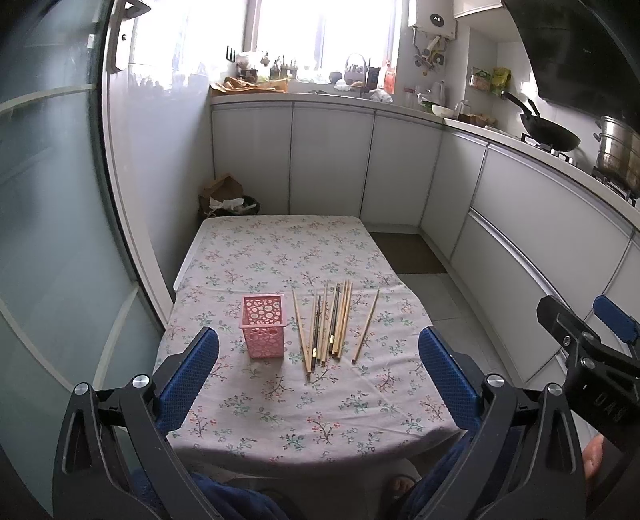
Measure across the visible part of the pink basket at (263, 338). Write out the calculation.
Physical size ≈ 7.4 cm
Edges: (239, 326), (285, 325)
Size in the image = sqrt((285 - 239)^2 + (326 - 325)^2) = 46 px
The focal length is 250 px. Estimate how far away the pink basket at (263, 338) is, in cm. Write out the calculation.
Distance = focal length * physical size / size in the image = 250 * 7.4 / 46 = 40.2 cm
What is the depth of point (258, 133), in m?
1.049
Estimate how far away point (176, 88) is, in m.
0.572
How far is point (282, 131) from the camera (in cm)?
105.5
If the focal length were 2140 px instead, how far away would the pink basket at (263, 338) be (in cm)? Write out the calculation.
Distance = focal length * physical size / size in the image = 2140 * 7.4 / 46 = 344.3 cm
